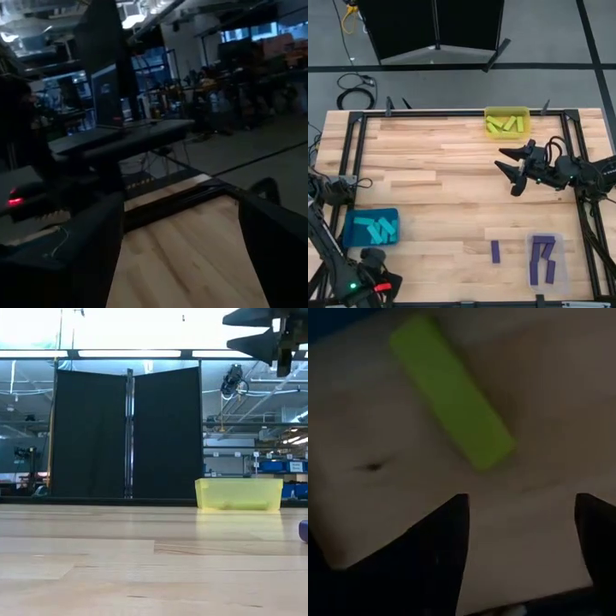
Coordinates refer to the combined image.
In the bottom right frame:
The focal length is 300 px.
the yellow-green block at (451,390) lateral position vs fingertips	3.2 cm left
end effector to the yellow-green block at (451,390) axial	5.8 cm
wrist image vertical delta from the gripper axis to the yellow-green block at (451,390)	3.4 cm up
